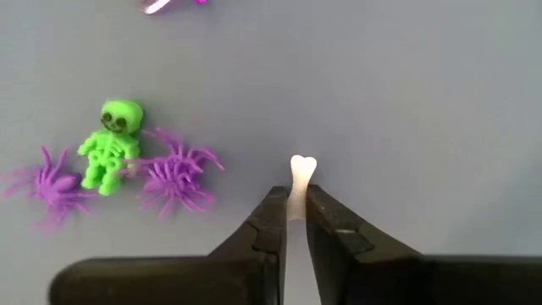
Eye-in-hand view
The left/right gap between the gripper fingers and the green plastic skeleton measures 6.5 centimeters to the left.
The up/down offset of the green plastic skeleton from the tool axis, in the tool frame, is 2.4 centimeters up.
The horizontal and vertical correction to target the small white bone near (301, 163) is 0.1 centimeters to the right and 1.5 centimeters up.
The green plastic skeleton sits 9.3 centimeters from the camera.
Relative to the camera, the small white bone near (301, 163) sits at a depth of 10.5 centimeters.
